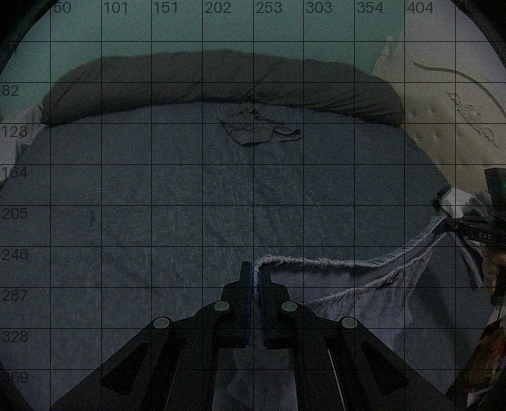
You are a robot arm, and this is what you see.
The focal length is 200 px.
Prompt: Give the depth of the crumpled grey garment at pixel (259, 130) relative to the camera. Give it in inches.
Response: 20.2

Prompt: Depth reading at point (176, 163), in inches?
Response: 15.9

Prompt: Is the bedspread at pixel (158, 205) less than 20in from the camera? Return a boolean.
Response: true

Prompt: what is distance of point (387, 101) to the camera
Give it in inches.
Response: 27.4

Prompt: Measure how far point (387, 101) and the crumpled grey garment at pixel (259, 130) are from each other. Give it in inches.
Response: 30.6

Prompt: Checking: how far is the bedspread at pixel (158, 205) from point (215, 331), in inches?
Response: 12.6

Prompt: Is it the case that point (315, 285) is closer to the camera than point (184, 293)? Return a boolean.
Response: true

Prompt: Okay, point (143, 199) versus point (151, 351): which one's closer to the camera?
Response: point (151, 351)

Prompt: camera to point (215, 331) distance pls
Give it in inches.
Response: 2.5

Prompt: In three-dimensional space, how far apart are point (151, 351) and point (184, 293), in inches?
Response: 8.9

